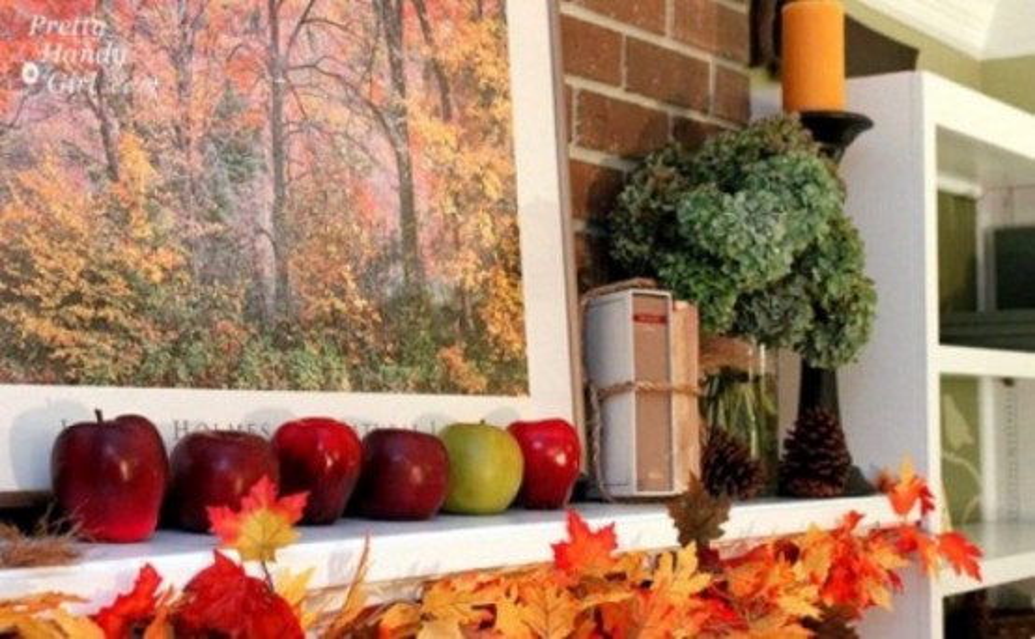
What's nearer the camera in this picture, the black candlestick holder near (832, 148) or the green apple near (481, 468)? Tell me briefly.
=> Going with the green apple.
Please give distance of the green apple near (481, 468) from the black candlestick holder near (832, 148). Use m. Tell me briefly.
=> Just about 0.65 metres.
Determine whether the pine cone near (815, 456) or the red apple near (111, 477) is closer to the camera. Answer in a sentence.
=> The red apple is nearer.
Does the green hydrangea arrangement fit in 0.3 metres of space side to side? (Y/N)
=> Y
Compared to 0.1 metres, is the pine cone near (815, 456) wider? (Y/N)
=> N
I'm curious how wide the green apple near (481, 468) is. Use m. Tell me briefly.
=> The green apple near (481, 468): about 0.07 metres.
